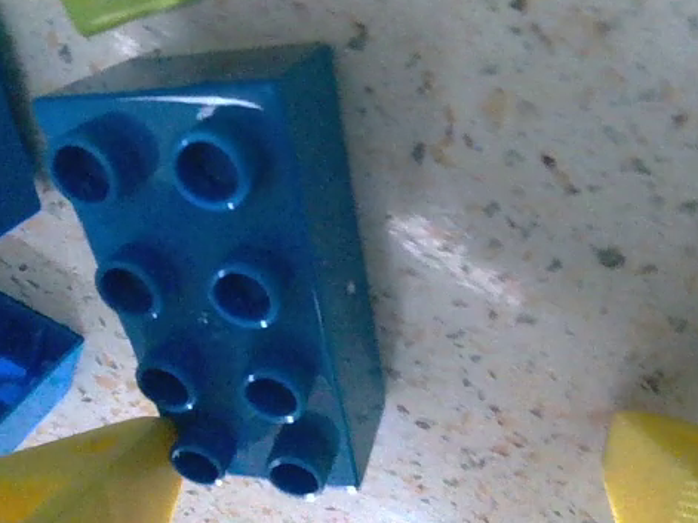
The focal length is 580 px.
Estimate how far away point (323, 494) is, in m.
0.12
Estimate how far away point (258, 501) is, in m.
0.13
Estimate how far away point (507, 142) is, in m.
0.08
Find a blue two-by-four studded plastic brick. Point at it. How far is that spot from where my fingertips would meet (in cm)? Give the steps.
Where the fingertips would meet: at (390, 442), depth ≈ 9.3 cm
Blue two-by-four studded plastic brick: at (217, 265), depth ≈ 7.2 cm
Forward = object depth − fingertip depth = 7.2 − 9.3 = -2.1 cm
Right of the fingertips ≈ -2.2 cm
Down from the fingertips ≈ -3.0 cm
Distance = √(forward² + right² + down²) = √((-2.1)² + (-2.2)² + (-3.0)²) = 4.3 cm
